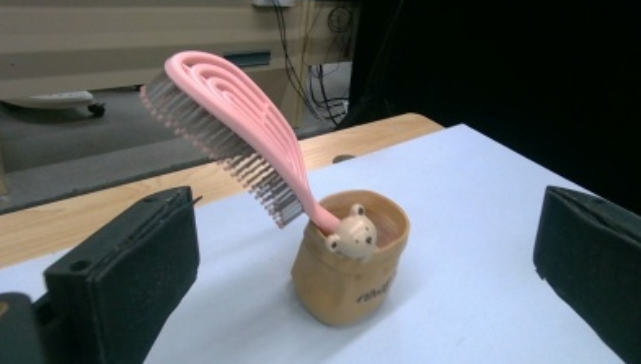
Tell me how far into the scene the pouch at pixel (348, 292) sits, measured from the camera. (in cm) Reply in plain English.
The distance between the lens and the pouch at pixel (348, 292) is 25.0 cm.

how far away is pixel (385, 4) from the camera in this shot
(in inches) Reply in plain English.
Pixel (385, 4) is at a depth of 52.9 in.

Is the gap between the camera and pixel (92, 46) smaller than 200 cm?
yes

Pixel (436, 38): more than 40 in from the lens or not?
yes

